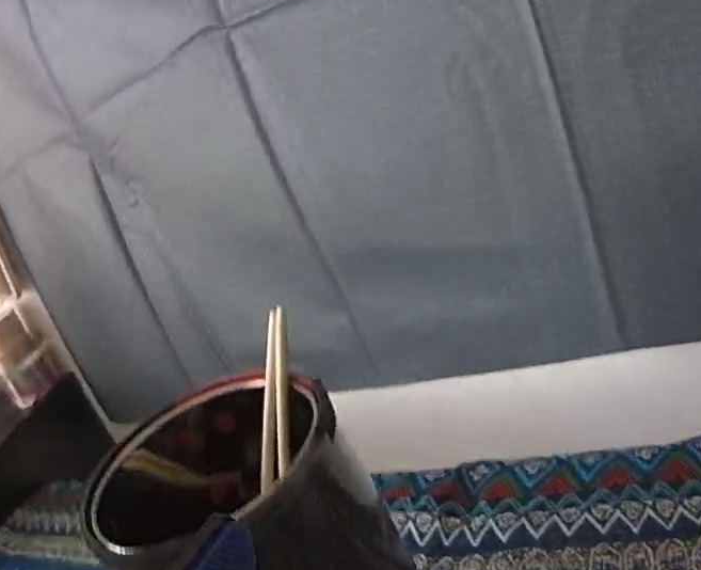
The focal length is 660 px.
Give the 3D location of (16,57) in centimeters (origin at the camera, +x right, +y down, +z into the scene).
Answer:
(-33.1, -21.6, 54.7)

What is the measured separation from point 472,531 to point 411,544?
3.8 centimetres

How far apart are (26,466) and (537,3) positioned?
2.152 feet

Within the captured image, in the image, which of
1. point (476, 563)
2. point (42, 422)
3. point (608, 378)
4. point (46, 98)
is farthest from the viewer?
point (42, 422)

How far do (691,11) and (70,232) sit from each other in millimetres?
565

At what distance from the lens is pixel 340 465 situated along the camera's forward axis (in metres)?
0.22

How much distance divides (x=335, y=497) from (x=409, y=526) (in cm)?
19.4

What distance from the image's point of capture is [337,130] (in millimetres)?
449

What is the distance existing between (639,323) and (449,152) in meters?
0.18

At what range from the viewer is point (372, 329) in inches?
20.41

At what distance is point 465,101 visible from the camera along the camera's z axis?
0.40m

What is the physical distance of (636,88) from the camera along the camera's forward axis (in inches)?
13.98

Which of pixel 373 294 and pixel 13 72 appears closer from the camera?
pixel 373 294

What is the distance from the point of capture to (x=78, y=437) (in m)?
0.71

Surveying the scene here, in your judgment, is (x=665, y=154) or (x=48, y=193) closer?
(x=665, y=154)

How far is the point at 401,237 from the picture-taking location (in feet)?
1.53

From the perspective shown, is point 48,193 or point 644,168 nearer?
point 644,168

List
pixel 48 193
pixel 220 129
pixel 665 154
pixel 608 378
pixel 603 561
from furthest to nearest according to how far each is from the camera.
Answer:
pixel 48 193
pixel 220 129
pixel 608 378
pixel 665 154
pixel 603 561

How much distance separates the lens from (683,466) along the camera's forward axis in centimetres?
32.9

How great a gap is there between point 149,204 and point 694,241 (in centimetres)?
43.3

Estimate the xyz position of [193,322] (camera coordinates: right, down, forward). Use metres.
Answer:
(-0.146, 0.033, 0.595)

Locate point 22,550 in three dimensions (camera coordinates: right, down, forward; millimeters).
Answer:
(-330, 239, 541)

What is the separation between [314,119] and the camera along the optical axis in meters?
0.45
